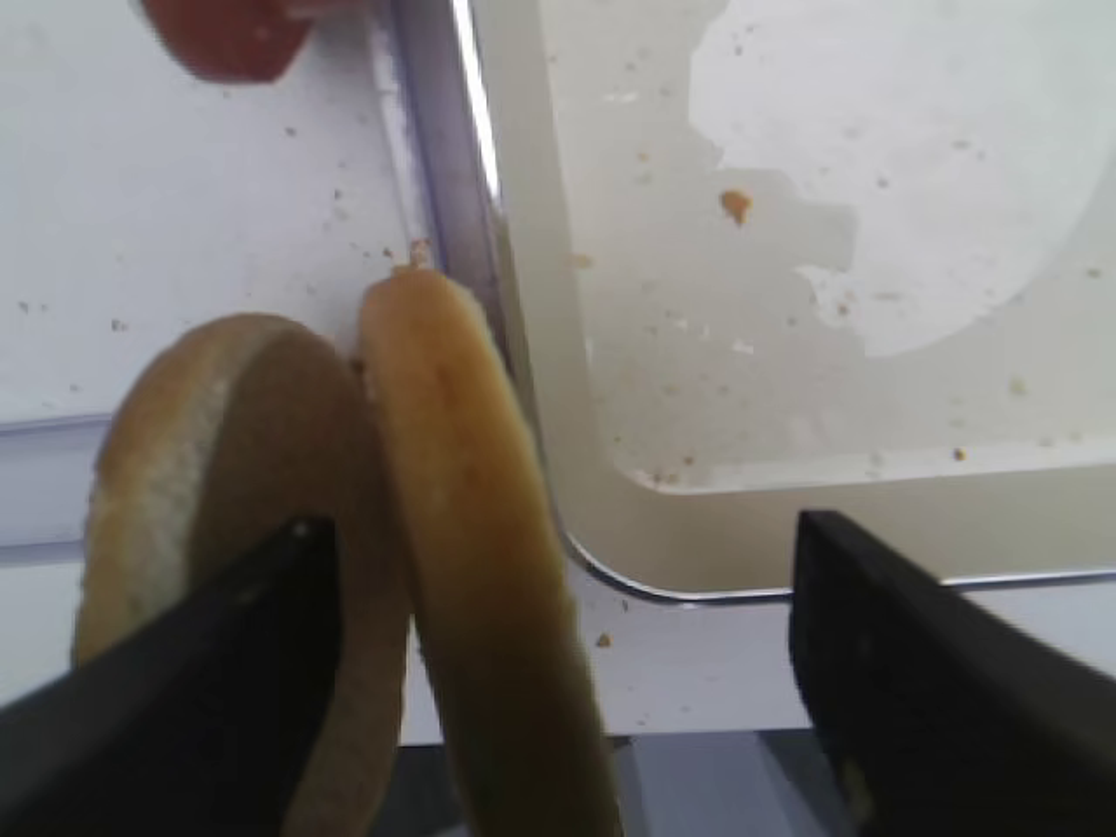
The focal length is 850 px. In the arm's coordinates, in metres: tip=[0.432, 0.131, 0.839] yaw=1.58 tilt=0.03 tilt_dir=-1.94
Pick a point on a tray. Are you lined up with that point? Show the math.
Tray: pixel (578, 436)
Where the gripper would land: (567, 575)
Error right in the image ≈ 0.002 m
Error up in the image ≈ -0.005 m (measured parallel to the ground, though from here the point appears above the landing spot)
Image right, in the arm's axes = (cos(yaw), sin(yaw)) = (cos(1.58), sin(1.58)) = (-0.009, 1.000)
Image up, in the arm's axes = (-sin(yaw), cos(yaw)) = (-1.000, -0.009)
Move = error right × image right + error up × image up = 0.002 × (-0.009, 1.000) + (-0.005) × (-1.000, -0.009) = (0.005, 0.002) m
New position = tip + move = (0.432, 0.131) + (0.005, 0.002) = (0.437, 0.133) m
Length of the move = √(0.005² + 0.002²) = 0.005 m
Lined up (within 0.02 m)? 0.005 < 0.02, so yes
